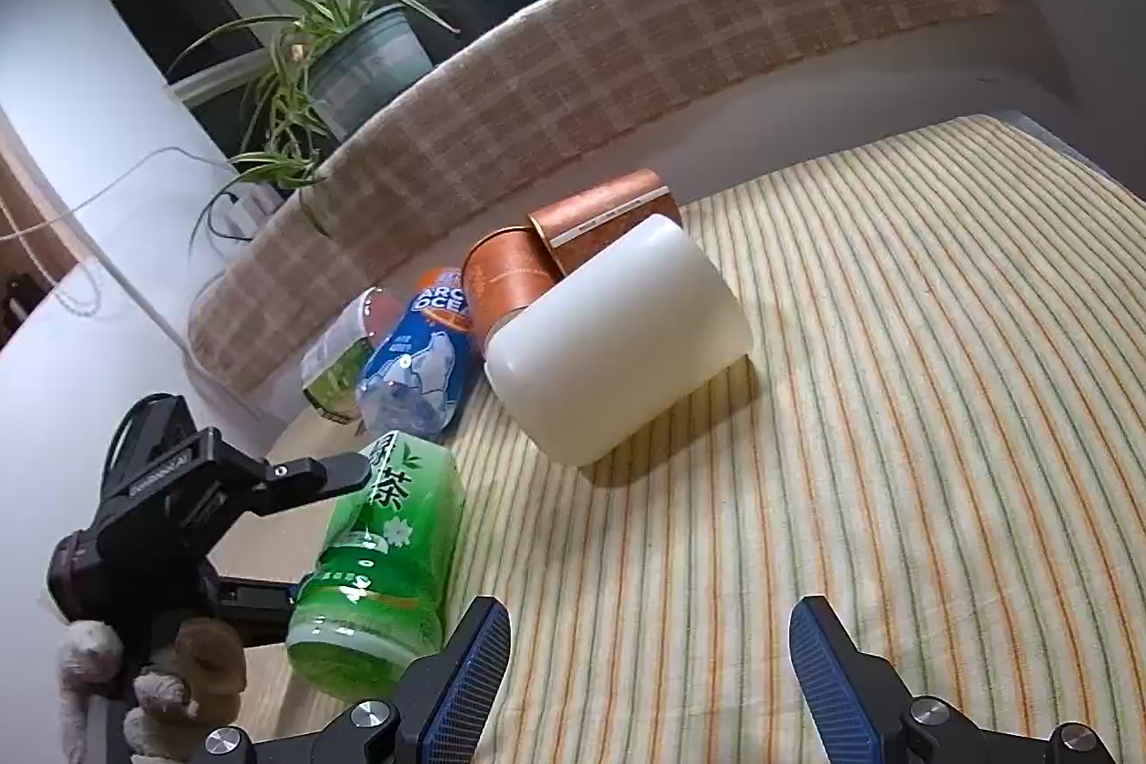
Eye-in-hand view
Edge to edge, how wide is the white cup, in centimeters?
6.6 cm

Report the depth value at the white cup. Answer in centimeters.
19.4 cm

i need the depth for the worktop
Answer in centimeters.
14.1 cm

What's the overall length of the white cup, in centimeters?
9.4 cm

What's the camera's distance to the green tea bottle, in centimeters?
19.1 cm

